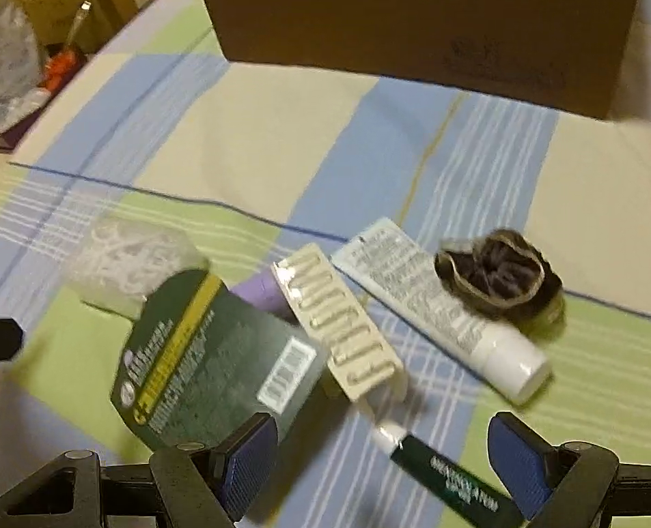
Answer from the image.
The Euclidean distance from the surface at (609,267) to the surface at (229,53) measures 36.7 cm.
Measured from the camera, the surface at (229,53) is 44.0 cm away.
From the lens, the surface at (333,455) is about 23.6 cm away.
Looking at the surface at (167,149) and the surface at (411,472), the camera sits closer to the surface at (411,472).
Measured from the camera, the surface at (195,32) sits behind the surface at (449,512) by 29.4 cm.
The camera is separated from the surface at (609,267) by 26.3 cm.
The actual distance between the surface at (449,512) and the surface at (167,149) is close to 33.5 cm.
